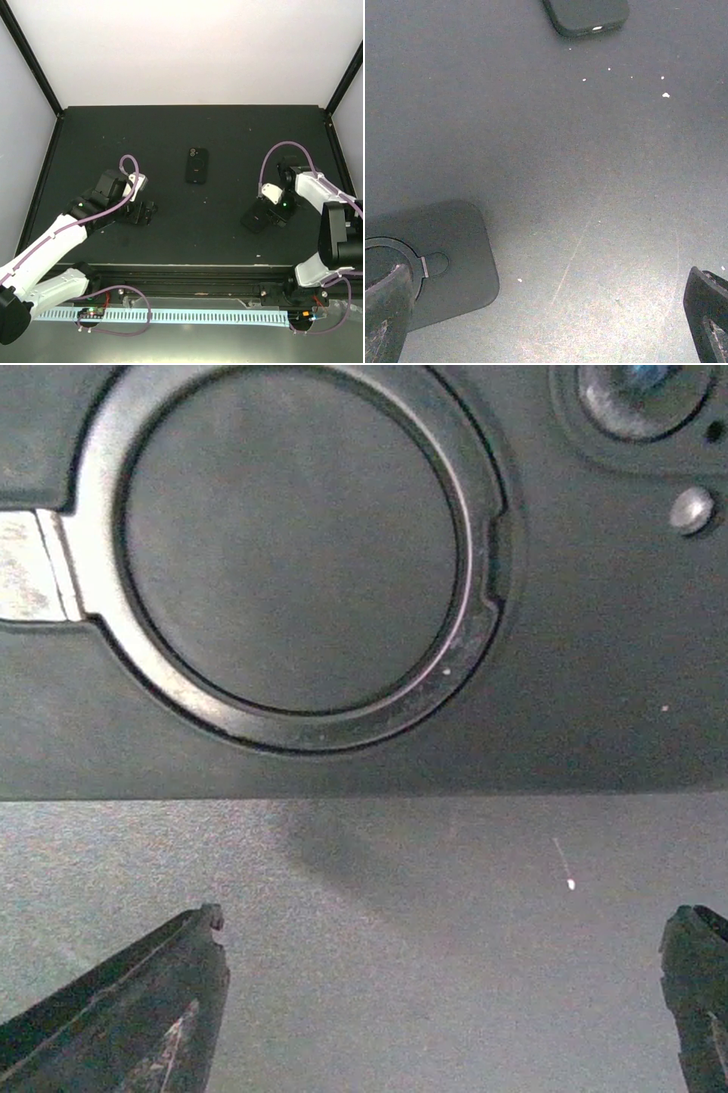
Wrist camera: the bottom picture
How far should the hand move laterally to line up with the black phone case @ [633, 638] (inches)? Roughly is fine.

It comes to 1 inch to the right.

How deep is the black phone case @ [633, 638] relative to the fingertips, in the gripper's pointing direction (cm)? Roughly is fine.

2 centimeters ahead.

